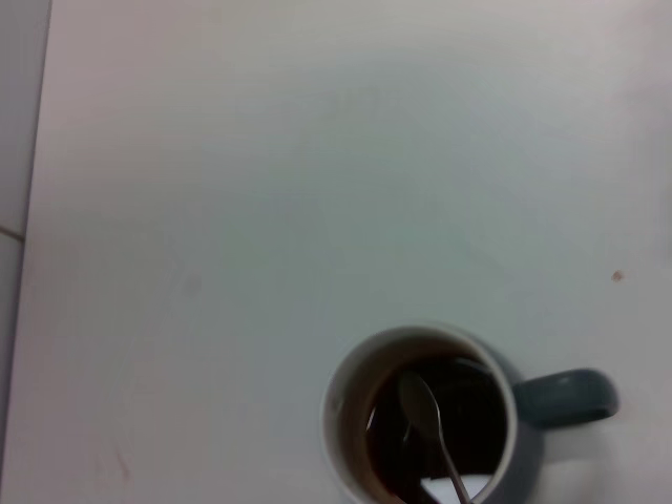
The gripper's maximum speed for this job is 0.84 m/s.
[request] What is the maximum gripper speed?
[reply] The maximum gripper speed is 0.84 m/s.
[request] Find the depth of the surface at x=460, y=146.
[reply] 385 millimetres
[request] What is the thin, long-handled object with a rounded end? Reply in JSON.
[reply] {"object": "spoon"}
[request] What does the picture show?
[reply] A mug holding a dark liquid and a spoon sits on a pale surface, seen from above.
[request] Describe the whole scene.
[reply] The view looks down on a mostly empty, pale surface with a few small marks on it. Near the bottom is a mug with a dark handle, containing a dark liquid and a spoon. Part of a light tiled area with a grout line shows along the left edge.
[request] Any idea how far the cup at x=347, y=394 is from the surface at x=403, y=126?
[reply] 186 millimetres
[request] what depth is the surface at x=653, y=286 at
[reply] 322 millimetres
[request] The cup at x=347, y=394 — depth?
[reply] 292 millimetres
